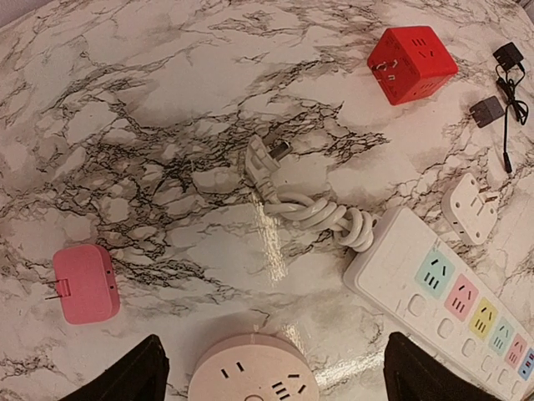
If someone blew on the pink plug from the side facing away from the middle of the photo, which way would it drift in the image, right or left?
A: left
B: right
B
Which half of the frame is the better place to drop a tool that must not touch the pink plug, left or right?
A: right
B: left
A
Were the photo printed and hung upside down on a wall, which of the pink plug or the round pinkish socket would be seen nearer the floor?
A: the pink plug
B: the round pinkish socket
A
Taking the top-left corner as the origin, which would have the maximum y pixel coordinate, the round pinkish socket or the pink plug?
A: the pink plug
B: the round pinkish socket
B
